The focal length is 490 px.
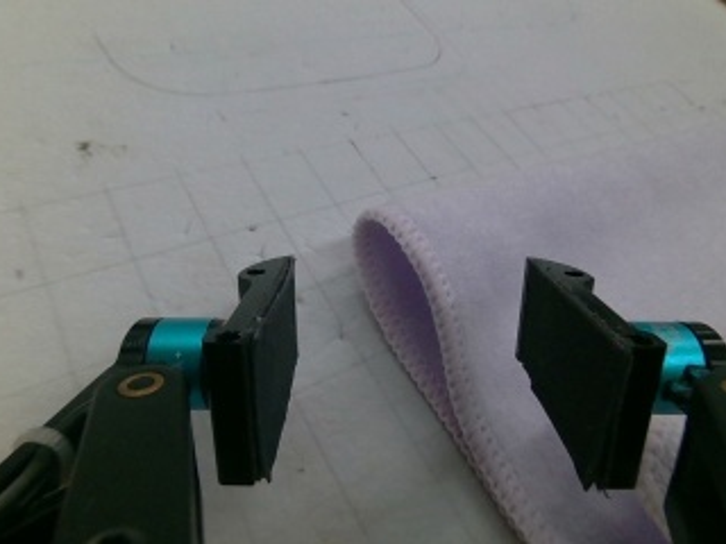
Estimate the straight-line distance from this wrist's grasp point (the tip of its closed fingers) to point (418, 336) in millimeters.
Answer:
11

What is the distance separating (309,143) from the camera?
16.4 cm

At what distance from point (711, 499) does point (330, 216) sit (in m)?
0.11

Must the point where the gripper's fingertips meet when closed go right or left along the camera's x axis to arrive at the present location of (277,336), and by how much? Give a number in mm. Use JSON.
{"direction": "left", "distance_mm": 23}

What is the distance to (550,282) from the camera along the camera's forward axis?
0.296 feet

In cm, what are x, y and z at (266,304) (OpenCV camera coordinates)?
(-1.6, 0.5, 8.0)

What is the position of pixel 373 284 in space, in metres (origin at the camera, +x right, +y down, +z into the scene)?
(0.002, 0.003, 0.121)

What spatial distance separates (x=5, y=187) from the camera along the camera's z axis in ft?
0.40

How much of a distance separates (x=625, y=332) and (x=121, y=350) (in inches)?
2.99

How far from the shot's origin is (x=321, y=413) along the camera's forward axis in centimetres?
11.1

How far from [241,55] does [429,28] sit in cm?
10.0

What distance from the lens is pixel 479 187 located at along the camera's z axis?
146 mm

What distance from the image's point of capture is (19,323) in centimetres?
10.4

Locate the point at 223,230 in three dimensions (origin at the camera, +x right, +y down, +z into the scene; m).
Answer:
(-0.038, -0.011, 0.134)

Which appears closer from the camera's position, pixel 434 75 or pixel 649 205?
pixel 649 205

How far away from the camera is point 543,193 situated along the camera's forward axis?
0.16 m

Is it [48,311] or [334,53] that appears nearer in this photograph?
[48,311]

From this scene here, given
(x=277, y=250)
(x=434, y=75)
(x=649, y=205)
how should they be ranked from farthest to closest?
1. (x=434, y=75)
2. (x=649, y=205)
3. (x=277, y=250)

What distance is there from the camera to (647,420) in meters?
0.07

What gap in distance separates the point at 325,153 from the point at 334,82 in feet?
0.14

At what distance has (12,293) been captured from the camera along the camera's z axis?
10.8 centimetres

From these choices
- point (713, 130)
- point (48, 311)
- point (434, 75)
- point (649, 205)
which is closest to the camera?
point (48, 311)

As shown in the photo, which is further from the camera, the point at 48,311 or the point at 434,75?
the point at 434,75

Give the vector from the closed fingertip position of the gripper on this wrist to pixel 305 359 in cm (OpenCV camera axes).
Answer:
(-2.3, 1.4, 0.5)

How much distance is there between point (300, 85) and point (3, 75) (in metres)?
0.09

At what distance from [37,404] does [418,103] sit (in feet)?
0.53

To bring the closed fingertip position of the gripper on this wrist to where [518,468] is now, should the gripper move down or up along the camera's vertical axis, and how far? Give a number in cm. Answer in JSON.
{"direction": "down", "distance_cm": 3.6}
